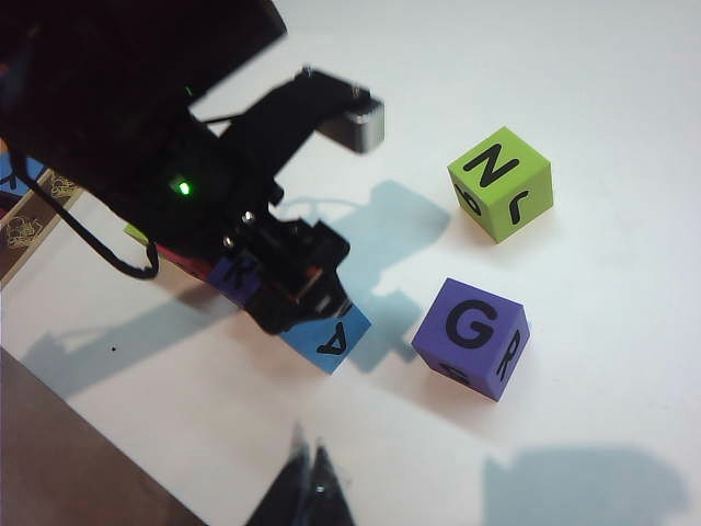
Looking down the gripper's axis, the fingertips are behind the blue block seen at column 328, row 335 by 214 mm.
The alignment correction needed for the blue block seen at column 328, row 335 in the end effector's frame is 16 mm left and 151 mm down.
